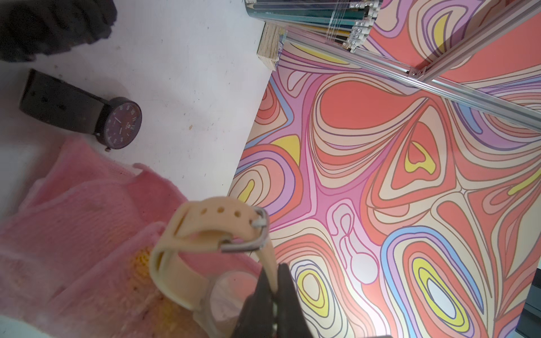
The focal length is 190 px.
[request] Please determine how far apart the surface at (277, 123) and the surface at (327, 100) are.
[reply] Approximately 18.1 centimetres.
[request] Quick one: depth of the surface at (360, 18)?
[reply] The camera is 25.6 centimetres from the surface at (360, 18).
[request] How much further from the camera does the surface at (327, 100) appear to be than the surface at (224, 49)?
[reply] 34.4 centimetres more distance.
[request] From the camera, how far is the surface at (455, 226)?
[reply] 57.6 centimetres.
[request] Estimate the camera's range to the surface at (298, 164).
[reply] Close to 62.5 centimetres.
